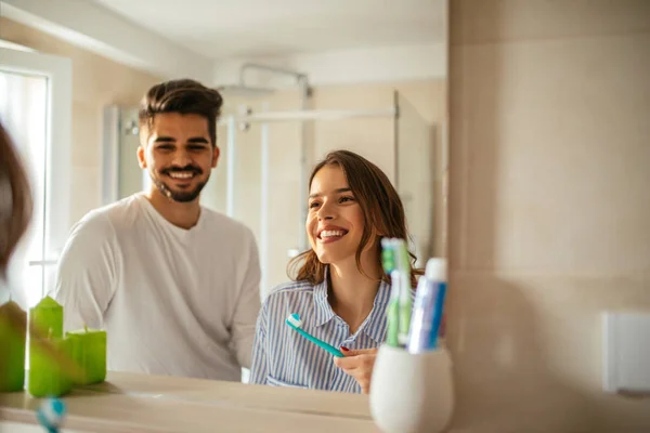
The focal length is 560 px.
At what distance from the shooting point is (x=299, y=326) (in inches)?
32.3

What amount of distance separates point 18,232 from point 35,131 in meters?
0.17

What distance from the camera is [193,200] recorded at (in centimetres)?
88

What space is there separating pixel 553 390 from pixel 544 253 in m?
0.16

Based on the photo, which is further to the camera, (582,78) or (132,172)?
(132,172)

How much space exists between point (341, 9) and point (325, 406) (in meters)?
0.56

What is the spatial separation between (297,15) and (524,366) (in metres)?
0.57

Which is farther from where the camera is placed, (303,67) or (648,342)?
(303,67)

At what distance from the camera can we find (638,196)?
63 cm

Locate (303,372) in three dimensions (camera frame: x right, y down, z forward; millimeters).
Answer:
(-31, 226, 816)

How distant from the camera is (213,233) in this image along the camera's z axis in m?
0.89

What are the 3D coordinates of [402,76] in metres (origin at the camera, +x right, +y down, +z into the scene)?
(0.11, -0.20, 0.79)

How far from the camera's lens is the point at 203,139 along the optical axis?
0.89 metres

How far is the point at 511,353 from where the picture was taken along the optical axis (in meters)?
0.66

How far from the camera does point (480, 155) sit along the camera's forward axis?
0.67m

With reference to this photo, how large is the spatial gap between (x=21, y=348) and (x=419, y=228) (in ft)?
2.04

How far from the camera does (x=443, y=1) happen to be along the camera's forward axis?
75 centimetres

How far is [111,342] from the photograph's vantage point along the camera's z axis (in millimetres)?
892

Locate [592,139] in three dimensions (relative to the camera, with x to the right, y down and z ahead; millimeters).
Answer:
(303, -88, 640)

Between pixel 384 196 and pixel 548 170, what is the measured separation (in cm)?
22

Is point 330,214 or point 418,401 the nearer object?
point 418,401
